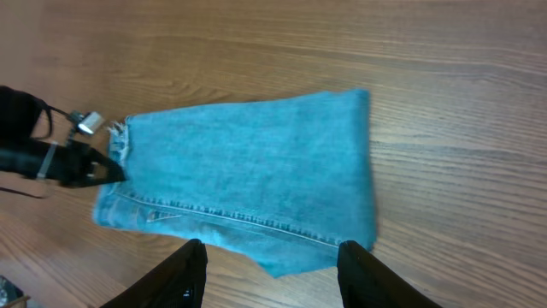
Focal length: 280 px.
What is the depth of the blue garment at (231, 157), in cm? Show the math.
True size ≈ 24.0 cm
Edge pixels: (227, 104), (238, 251)
Size in pixels = √((238 - 227)² + (251 - 104)²) = 147 px
Depth = focal length · true size / size in pixels = 280 · 24.0 / 147 = 45.7 cm
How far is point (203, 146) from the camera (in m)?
0.476
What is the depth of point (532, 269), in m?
0.315
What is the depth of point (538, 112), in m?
0.322
